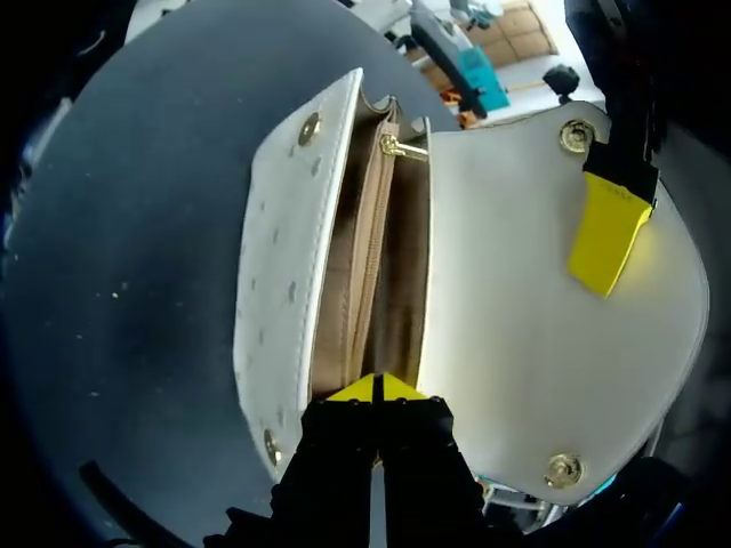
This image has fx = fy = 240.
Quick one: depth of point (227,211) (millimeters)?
Point (227,211) is at a depth of 153 mm.
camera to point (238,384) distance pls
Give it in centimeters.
From where the picture was taken, point (238,384) is about 14.3 cm away.
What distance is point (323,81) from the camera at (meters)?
The range from the camera to point (323,81) is 0.221 m.
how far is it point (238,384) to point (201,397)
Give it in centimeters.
From point (238,384) to point (201,397) it is 3.3 cm.
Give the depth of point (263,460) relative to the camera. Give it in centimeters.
In camera coordinates, point (263,460) has a depth of 14.9 cm.
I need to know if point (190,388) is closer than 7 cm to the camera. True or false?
False
